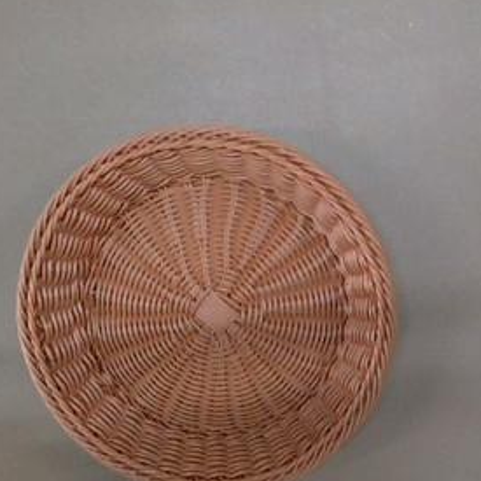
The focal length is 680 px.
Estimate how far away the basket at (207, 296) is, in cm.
52.2
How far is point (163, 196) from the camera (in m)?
0.548
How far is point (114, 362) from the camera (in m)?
0.575
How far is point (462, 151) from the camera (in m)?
0.557
